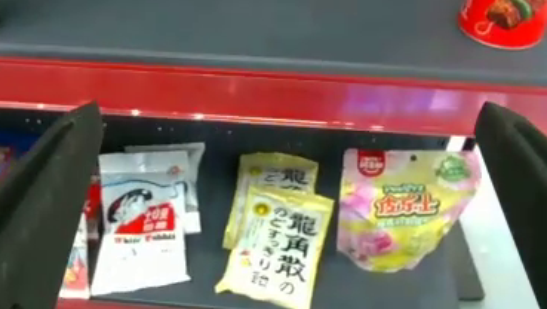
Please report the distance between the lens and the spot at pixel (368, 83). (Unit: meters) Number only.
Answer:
0.363
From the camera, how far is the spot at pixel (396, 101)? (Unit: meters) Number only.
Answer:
0.368
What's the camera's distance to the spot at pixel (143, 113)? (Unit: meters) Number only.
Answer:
0.381
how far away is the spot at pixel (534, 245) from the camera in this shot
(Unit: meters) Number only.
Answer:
0.107
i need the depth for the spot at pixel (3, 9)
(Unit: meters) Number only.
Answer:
0.420
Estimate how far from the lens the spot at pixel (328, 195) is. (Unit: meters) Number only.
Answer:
0.810
